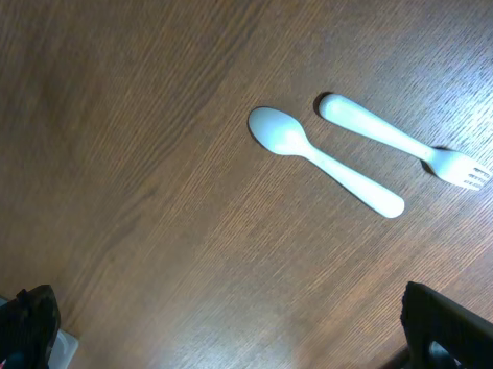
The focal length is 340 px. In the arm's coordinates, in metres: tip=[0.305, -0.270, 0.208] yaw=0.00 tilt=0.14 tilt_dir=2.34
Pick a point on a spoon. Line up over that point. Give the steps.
Spoon: pixel (277, 129)
Spot straight below the gripper: (247, 141)
Gap right in the image ≈ 0.025 m
Gap up in the image ≈ 0.013 m
Image right, in the arm's axes = (cos(yaw), sin(yaw)) = (cos(0.00), sin(0.00)) = (1.000, 0.000)
Image up, in the arm's axes = (-sin(yaw), cos(yaw)) = (0.000, 1.000)
Move = gap right × image right + gap up × image up = 0.025 × (1.000, 0.000) + 0.013 × (0.000, 1.000) = (0.025, 0.013) m
Target = tip + move = (0.305, -0.270) + (0.025, 0.013) = (0.330, -0.257) m
Length of the move = √(0.025² + 0.013²) = 0.028 m
Already lined up (within 0.02 m)? 0.028 ≥ 0.02, so no
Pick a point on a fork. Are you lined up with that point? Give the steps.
Fork: pixel (455, 167)
Spot straight below the gripper: (247, 141)
Gap right in the image ≈ 0.173 m
Gap up in the image ≈ -0.014 m
Image right, in the arm's axes = (cos(yaw), sin(yaw)) = (cos(0.00), sin(0.00)) = (1.000, 0.000)
Image up, in the arm's axes = (-sin(yaw), cos(yaw)) = (0.000, 1.000)
Move = gap right × image right + gap up × image up = 0.173 × (1.000, 0.000) + (-0.014) × (0.000, 1.000) = (0.173, -0.014) m
Target = tip + move = (0.305, -0.270) + (0.173, -0.014) = (0.478, -0.284) m
Length of the move = √(0.173² + (-0.014)²) = 0.174 m
Lined up (within 0.02 m)? 0.174 ≥ 0.02, so no
